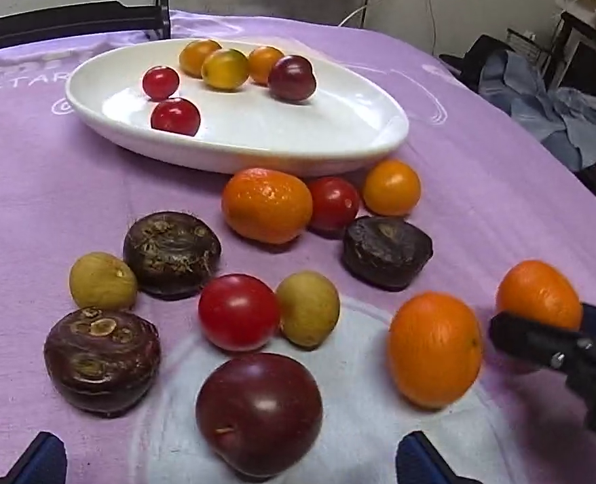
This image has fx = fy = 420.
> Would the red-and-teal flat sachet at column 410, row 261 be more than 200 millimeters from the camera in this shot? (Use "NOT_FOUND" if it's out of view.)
NOT_FOUND
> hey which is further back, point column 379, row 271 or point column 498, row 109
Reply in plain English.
The farther one is point column 498, row 109.
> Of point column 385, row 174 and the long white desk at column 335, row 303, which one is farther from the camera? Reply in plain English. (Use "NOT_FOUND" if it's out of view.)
NOT_FOUND
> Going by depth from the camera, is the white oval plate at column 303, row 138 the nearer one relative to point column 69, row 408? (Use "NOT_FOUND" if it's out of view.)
no
